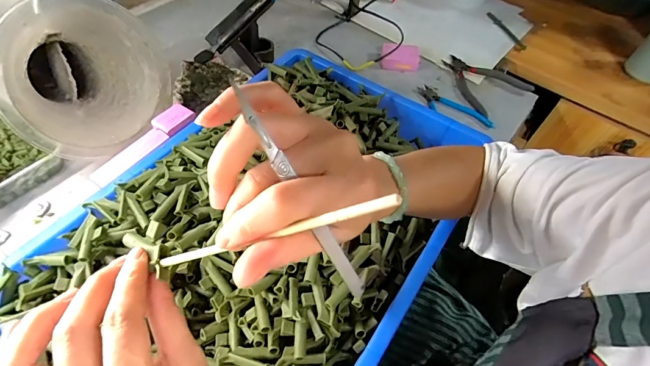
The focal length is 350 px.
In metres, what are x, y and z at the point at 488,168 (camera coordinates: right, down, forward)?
(0.166, -0.015, 0.355)

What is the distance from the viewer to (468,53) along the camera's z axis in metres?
0.877

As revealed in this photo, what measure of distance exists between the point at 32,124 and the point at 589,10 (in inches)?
46.21

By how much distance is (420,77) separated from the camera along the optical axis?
718 mm

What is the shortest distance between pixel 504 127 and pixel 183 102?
1.916 feet

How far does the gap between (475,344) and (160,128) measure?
55.6 cm

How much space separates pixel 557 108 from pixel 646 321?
64.6 centimetres

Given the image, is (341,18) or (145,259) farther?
(341,18)

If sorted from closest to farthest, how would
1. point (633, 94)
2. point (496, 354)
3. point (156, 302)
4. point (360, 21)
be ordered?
point (156, 302), point (496, 354), point (633, 94), point (360, 21)

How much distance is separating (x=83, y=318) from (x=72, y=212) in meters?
0.286

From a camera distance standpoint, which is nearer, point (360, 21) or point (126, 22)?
point (126, 22)

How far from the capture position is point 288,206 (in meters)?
0.158

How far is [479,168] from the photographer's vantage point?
0.353 metres

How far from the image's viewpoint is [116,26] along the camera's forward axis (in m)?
0.516

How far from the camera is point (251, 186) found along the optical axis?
173 mm

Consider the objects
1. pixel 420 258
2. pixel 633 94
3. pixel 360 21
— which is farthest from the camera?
pixel 360 21

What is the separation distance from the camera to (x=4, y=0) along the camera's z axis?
27.21 inches

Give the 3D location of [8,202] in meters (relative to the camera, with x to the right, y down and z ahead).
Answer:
(-0.451, 0.028, 0.499)

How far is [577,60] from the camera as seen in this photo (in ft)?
2.432

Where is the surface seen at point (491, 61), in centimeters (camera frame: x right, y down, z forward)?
(41.7, -30.4, 87.5)

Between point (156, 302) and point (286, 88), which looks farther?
point (286, 88)

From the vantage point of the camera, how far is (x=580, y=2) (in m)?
0.875

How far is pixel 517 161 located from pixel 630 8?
2.769ft
